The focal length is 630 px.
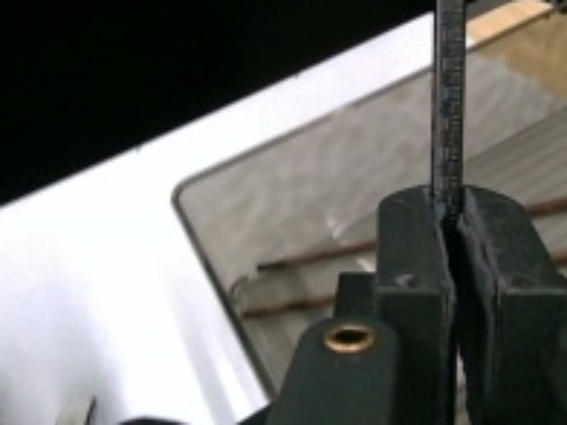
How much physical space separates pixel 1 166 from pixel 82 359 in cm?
69.7

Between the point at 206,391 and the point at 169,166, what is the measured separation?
177mm

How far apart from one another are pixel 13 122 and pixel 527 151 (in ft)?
2.55

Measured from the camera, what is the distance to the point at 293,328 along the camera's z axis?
317 millimetres

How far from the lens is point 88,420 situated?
1.024 ft

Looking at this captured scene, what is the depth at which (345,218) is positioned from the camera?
35.0 cm

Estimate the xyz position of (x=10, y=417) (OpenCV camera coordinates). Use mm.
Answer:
(-130, 99, 330)

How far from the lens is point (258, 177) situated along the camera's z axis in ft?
1.01

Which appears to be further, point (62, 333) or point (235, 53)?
point (235, 53)

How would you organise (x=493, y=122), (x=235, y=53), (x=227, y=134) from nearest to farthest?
(x=493, y=122)
(x=227, y=134)
(x=235, y=53)

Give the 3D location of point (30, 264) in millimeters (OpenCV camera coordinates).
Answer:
(-149, 31, 405)

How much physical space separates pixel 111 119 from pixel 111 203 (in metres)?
0.60

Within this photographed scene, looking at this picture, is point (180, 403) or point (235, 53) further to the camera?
point (235, 53)

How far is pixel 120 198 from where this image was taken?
0.43 metres

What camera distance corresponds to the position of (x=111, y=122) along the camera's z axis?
993 millimetres

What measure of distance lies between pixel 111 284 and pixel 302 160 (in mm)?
139

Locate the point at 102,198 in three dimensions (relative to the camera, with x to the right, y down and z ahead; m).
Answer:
(-0.115, -0.010, 0.431)

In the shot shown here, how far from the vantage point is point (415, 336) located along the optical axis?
0.239 feet

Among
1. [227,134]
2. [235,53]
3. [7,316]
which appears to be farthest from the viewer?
[235,53]

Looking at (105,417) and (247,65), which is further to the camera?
(247,65)

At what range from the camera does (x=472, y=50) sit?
317mm

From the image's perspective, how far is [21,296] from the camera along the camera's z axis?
0.39 m

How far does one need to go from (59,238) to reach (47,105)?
0.58 m
